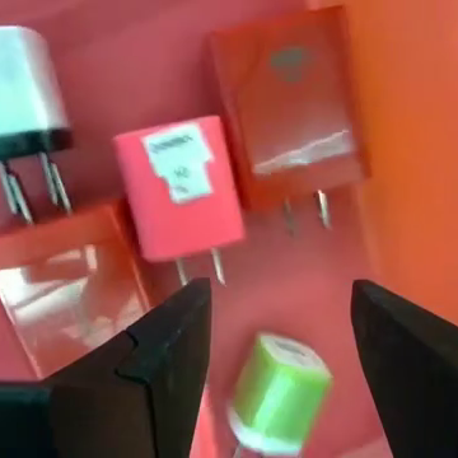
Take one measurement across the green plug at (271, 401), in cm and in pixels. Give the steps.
Real size ≈ 3.2 cm
Opposite edges: (235, 386), (314, 419)
Apparent size = √((314 − 235)² + (419 − 386)²) = 86 px
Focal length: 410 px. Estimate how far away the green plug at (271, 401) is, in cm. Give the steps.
Depth = focal length × real size ÷ apparent size = 410 × 3.2 ÷ 86 = 15.3 cm
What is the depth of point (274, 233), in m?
0.16
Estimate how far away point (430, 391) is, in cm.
6.9
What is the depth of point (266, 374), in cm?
15.0
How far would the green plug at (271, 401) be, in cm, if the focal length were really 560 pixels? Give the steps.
Depth = focal length × real size ÷ apparent size = 560 × 3.2 ÷ 86 = 20.8 cm
